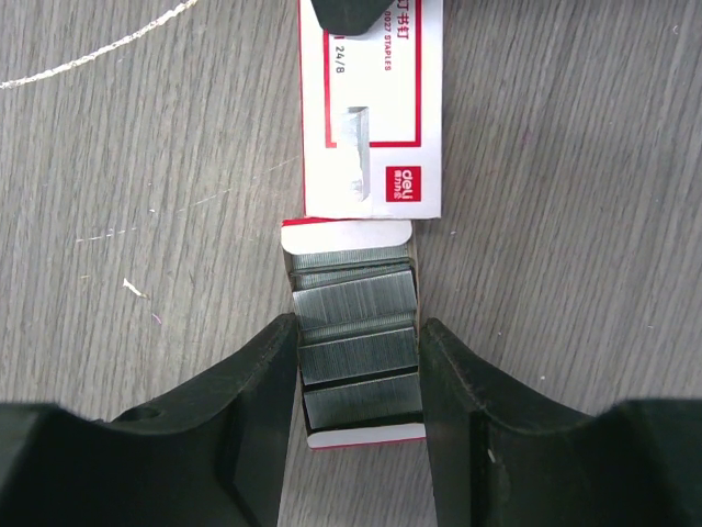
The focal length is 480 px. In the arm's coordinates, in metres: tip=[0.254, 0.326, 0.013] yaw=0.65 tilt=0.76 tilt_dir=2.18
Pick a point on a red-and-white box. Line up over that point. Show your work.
Red-and-white box: pixel (373, 71)
Where the gripper would land: (356, 326)
Error right in the picture ≈ 0.004 m
Error up in the picture ≈ 0.073 m
Picture right, in the arm's axes = (cos(yaw), sin(yaw)) = (cos(0.65), sin(0.65)) = (0.796, 0.605)
Picture up, in the arm's axes = (-sin(yaw), cos(yaw)) = (-0.605, 0.796)
Move = error right × picture right + error up × picture up = 0.004 × (0.796, 0.605) + 0.073 × (-0.605, 0.796) = (-0.041, 0.061) m
Goal = tip + move = (0.254, 0.326) + (-0.041, 0.061) = (0.213, 0.387) m
Distance to move = √((-0.041)² + 0.061²) = 0.073 m
Already lined up (within 0.02 m)? 0.073 ≥ 0.02, so no
